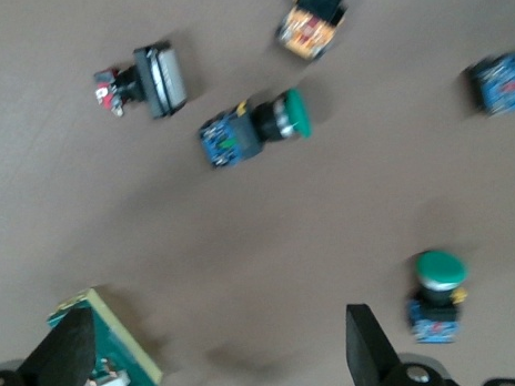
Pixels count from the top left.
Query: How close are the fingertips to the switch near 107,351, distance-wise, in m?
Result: The Euclidean distance from the gripper fingertips to the switch near 107,351 is 0.275 meters.
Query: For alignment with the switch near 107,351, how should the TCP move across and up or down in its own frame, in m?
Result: To center the switch near 107,351 on the tool axis, the gripper moves 0.115 meters to the left and 0.140 meters down.
